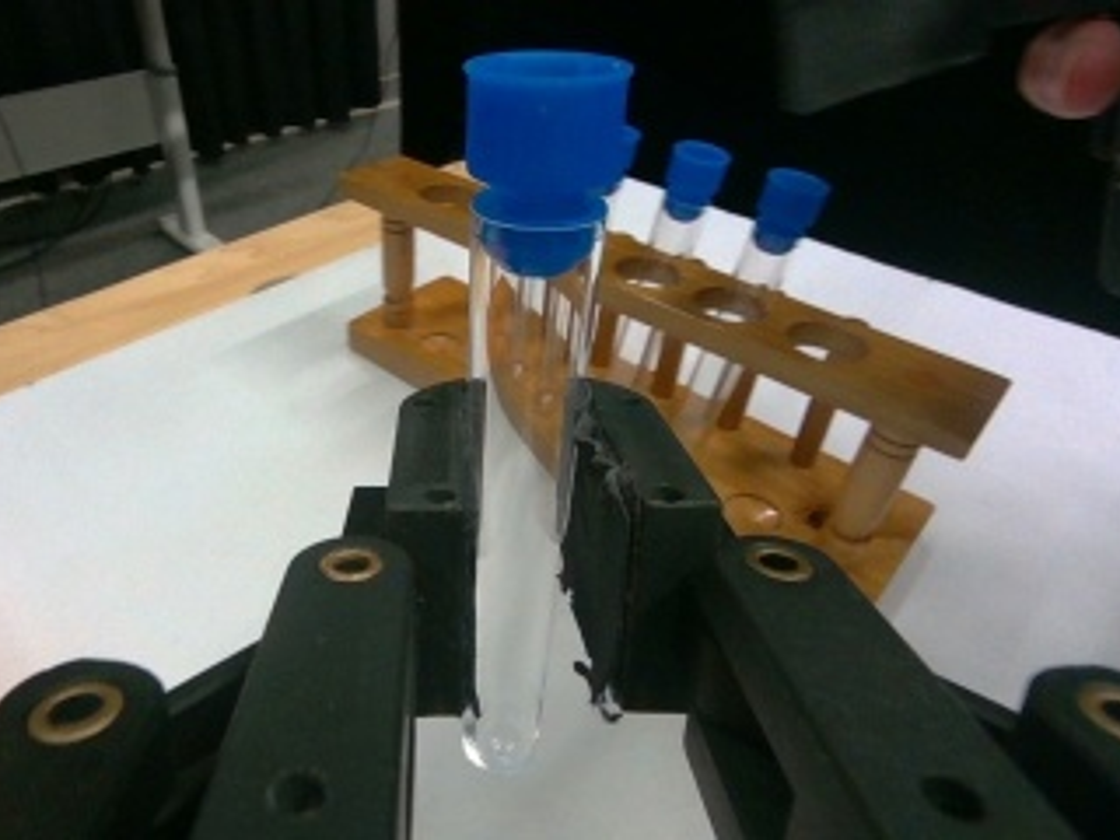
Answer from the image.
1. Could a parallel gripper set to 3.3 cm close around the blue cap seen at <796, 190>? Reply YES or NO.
YES.
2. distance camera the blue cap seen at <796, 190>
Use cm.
Approximately 20.5 cm.
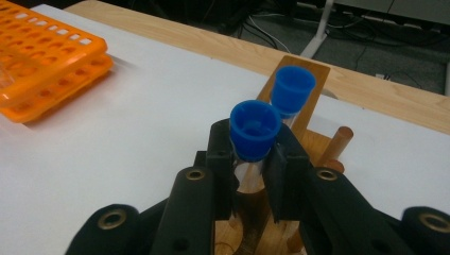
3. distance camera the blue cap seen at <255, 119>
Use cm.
Approximately 8.8 cm.
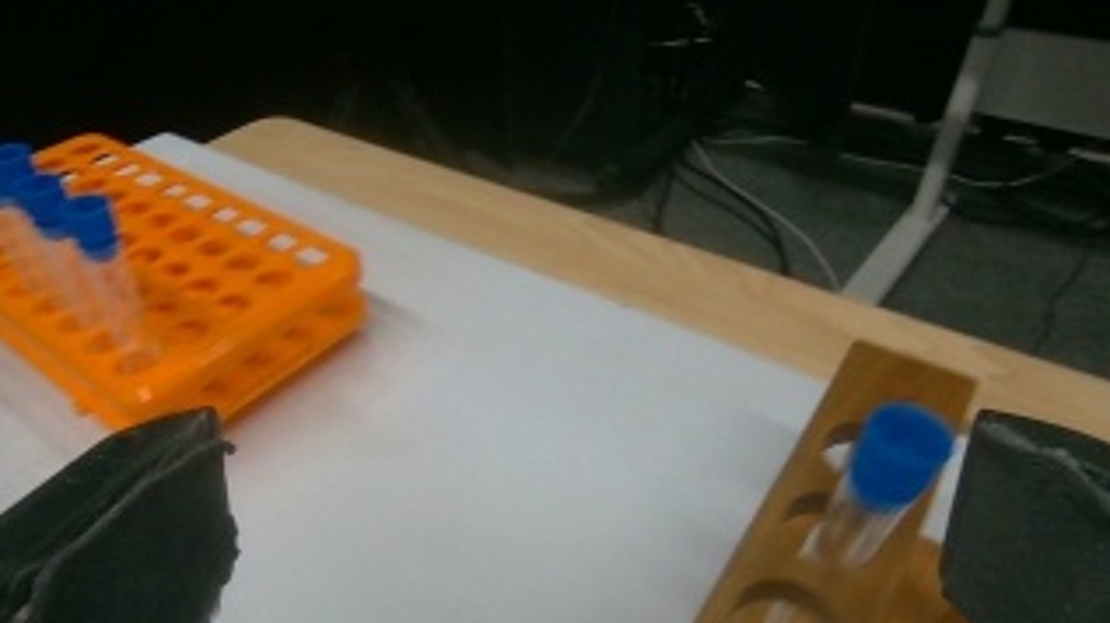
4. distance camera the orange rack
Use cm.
Approximately 33.4 cm.
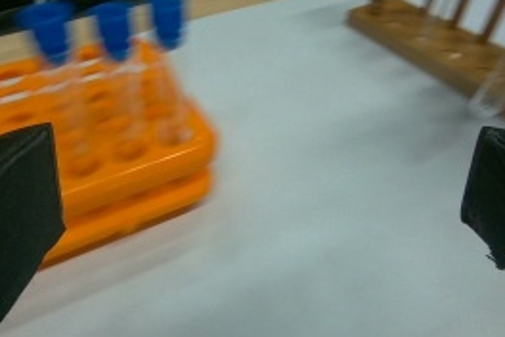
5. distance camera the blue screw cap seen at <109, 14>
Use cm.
Approximately 15.5 cm.
